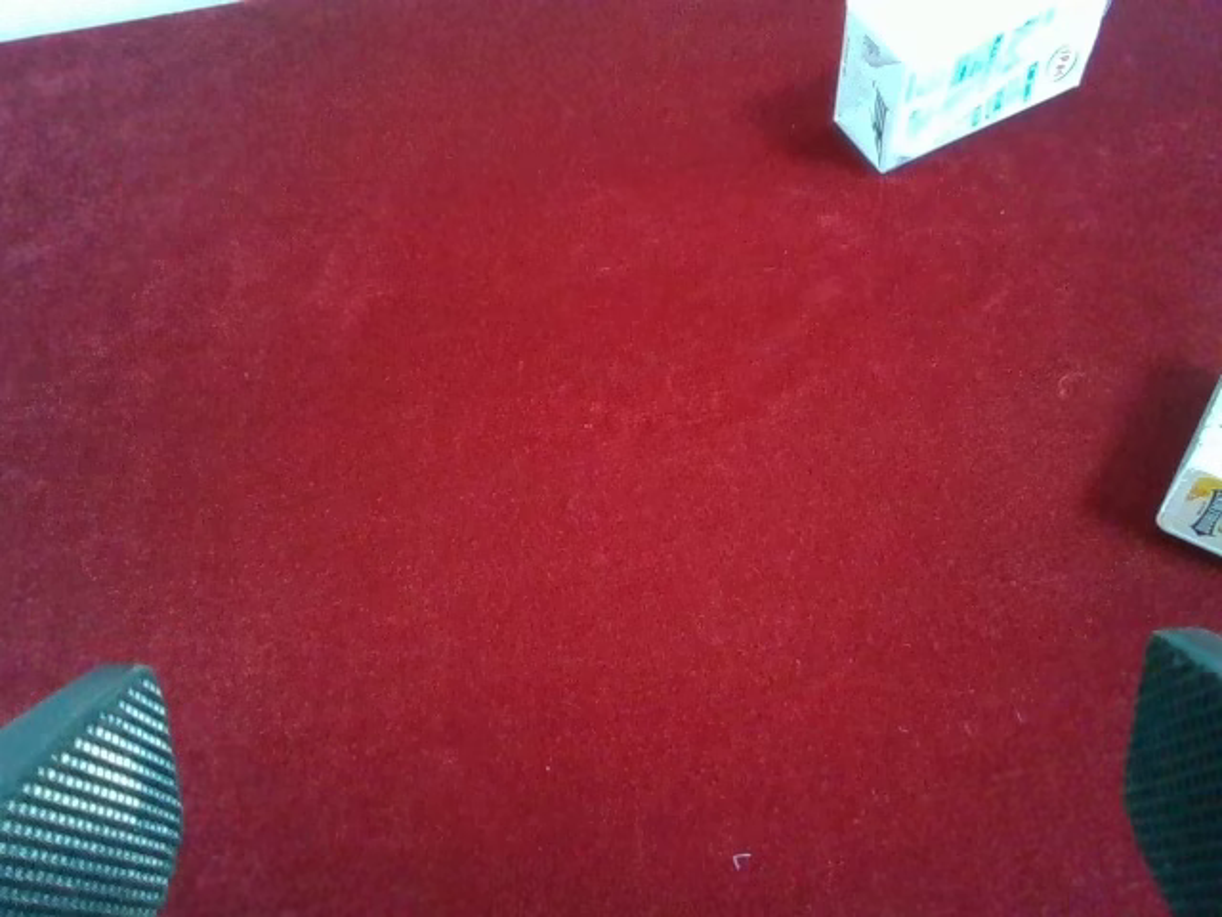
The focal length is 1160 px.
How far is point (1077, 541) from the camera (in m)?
0.41
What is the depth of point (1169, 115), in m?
0.53
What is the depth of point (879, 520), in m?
0.42
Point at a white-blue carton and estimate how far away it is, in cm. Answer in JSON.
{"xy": [965, 67], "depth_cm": 48.4}
